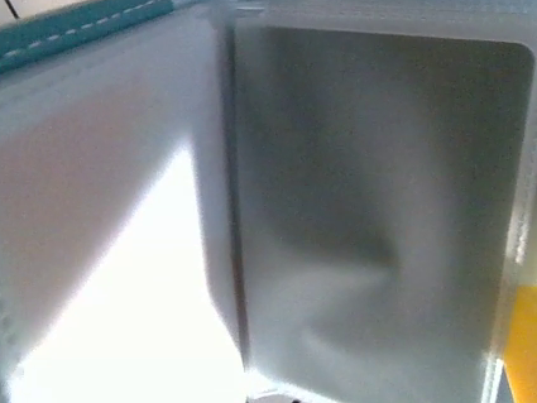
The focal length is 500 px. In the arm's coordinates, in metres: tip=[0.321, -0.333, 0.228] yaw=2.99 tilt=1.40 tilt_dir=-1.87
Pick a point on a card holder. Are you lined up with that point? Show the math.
Card holder: at (292, 185)
Going straight down, the gripper lands at: (204, 371)
Offset right in the image ≈ -0.005 m, ignoring height (the point only appears right of the landing spot because of the viewpoint)
Offset up in the image ≈ 0.028 m
Image right, in the arm's axes = (cos(yaw), sin(yaw)) = (cos(2.99), sin(2.99)) = (-0.989, 0.151)
Image up, in the arm's axes = (-sin(yaw), cos(yaw)) = (-0.151, -0.989)
Move = offset right · image right + offset up · image up = -0.005 · (-0.989, 0.151) + 0.028 · (-0.151, -0.989) = (0.001, -0.028) m
New position = tip + move = (0.321, -0.333) + (0.001, -0.028) = (0.322, -0.361) m
Length of the move = √(0.001² + (-0.028)²) = 0.028 m
Lined up (within 0.02 m)? 0.028 ≥ 0.02, so no
